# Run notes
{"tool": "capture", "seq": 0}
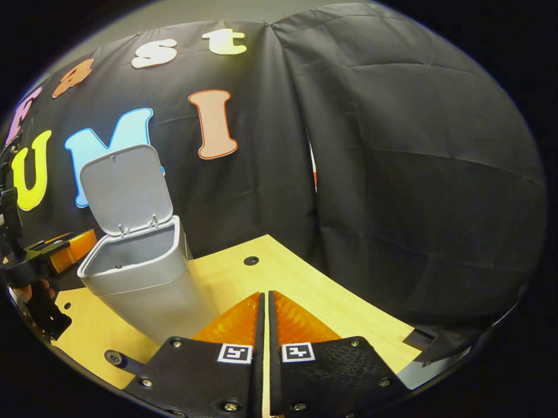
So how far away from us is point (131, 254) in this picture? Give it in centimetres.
32.2 cm
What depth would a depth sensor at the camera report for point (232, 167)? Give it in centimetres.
66.5 cm
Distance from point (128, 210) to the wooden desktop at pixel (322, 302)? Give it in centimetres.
50.1 cm
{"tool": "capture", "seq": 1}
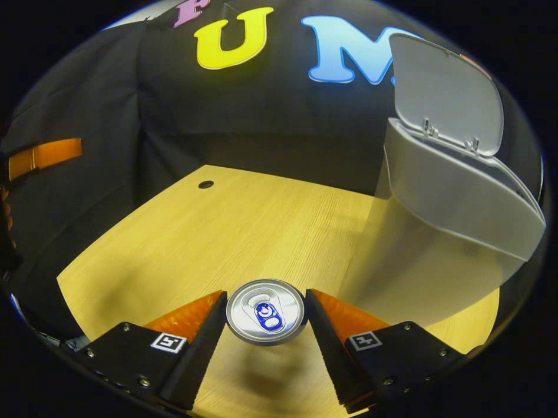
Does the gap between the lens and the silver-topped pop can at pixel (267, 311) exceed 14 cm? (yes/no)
no
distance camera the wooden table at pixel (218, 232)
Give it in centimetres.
39.2 cm
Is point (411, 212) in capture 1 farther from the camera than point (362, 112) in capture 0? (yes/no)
no
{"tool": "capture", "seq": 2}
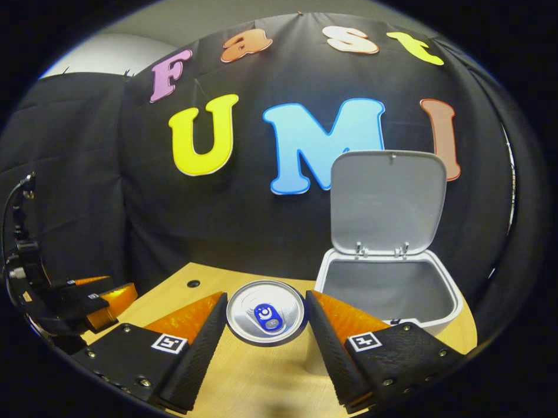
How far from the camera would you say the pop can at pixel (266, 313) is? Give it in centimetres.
10.8 cm
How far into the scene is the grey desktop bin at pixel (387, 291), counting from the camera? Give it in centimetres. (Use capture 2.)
29.4 cm
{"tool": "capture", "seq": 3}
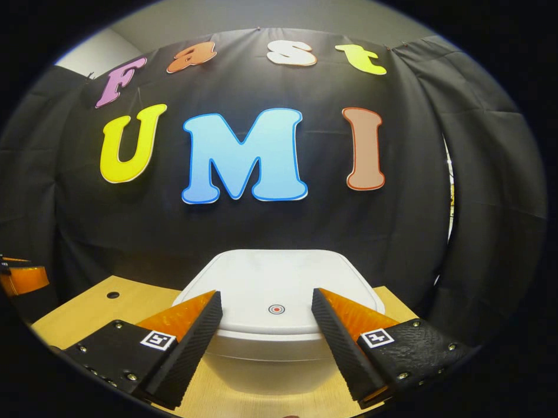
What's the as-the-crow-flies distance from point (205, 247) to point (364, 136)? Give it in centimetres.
60.9 cm
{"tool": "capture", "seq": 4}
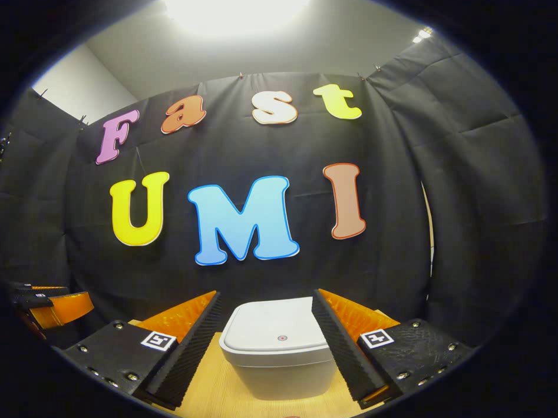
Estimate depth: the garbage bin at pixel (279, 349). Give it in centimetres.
20.1 cm
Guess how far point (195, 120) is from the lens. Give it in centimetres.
63.2 cm
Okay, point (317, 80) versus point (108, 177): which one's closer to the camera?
point (108, 177)
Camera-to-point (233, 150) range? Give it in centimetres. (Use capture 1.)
59.4 cm
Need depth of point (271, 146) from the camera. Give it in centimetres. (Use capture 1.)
53.8 cm
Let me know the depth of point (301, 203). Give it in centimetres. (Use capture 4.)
60.7 cm
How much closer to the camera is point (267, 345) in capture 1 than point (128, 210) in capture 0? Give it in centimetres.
20.4 cm
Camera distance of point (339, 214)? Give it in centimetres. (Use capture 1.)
43.9 cm
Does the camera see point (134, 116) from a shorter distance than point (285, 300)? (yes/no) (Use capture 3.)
no
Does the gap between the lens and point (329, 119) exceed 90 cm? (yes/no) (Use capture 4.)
no
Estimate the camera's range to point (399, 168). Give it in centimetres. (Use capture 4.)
64.1 cm
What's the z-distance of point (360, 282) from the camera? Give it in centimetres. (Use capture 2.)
30.5 cm
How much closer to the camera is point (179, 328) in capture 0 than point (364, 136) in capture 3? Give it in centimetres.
26.0 cm
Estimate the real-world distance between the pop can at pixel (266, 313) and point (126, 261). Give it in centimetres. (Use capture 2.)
92.9 cm
